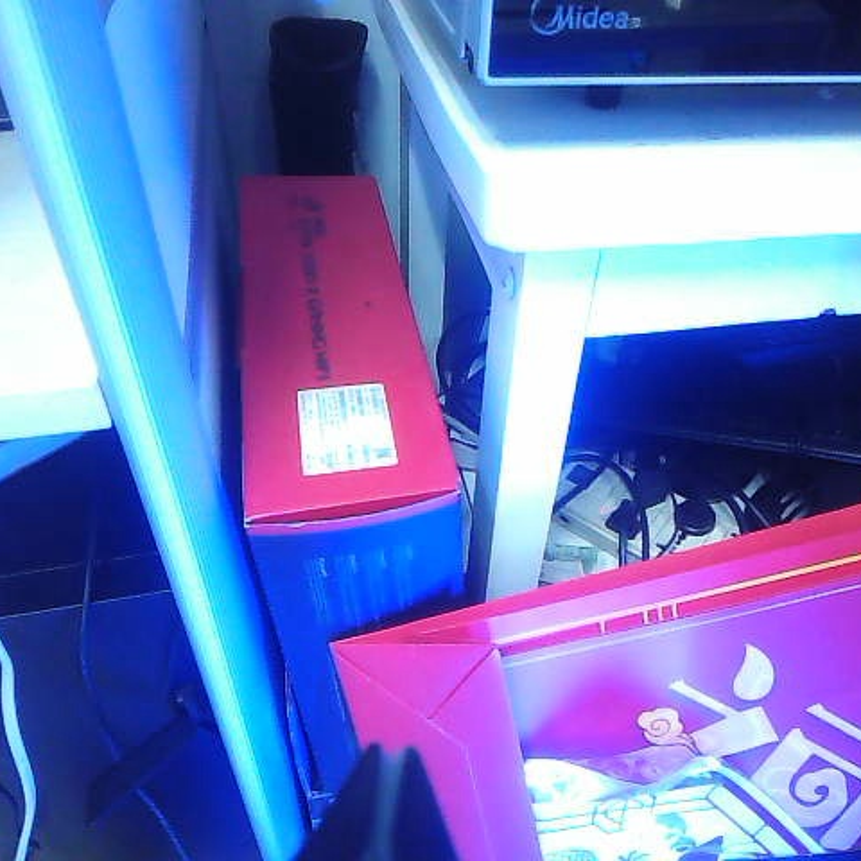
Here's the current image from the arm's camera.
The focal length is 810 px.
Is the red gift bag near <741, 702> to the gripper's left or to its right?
right
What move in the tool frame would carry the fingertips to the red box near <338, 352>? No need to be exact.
0.08 m to the left / 0.12 m down / 0.39 m forward
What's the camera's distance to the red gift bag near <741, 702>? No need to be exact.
0.49 m
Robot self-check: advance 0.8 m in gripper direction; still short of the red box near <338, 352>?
no
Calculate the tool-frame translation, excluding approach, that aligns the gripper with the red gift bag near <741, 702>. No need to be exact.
0.17 m to the right / 0.30 m down
